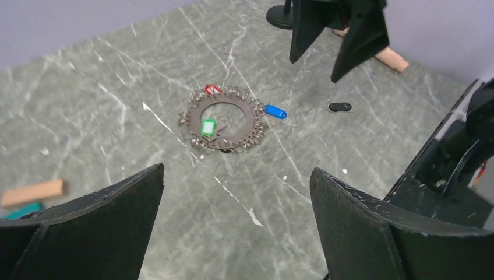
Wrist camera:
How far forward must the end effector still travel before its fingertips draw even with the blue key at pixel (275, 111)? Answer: ~277mm.
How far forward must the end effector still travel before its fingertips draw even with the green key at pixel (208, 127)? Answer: ~226mm.
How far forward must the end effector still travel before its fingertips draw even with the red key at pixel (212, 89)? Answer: ~332mm.
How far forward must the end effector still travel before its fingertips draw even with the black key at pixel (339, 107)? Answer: ~299mm.
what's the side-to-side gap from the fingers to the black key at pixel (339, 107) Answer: Right 194mm.
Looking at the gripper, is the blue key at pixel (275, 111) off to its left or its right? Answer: Right.
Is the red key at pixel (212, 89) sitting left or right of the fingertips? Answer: Left.
